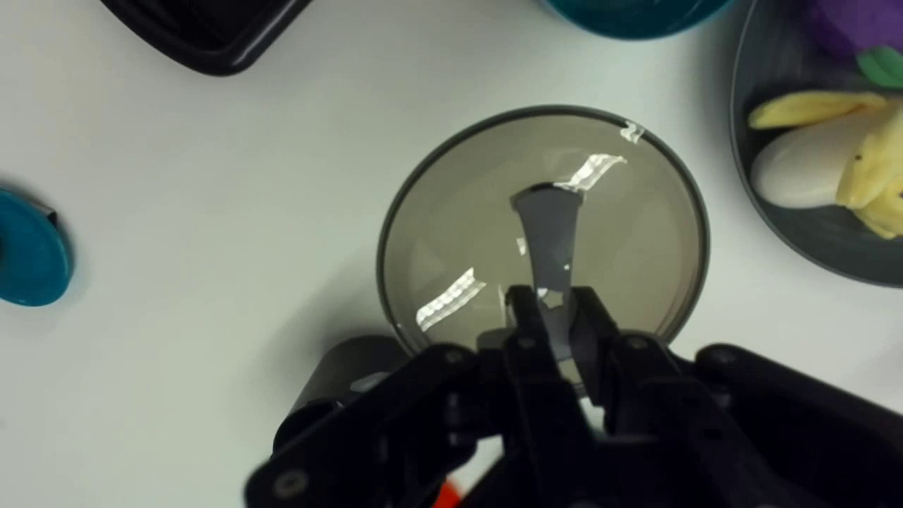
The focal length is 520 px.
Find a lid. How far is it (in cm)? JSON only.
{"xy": [547, 150], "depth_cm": 16.9}
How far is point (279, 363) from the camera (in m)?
0.42
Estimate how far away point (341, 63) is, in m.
0.32
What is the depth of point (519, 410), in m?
0.10
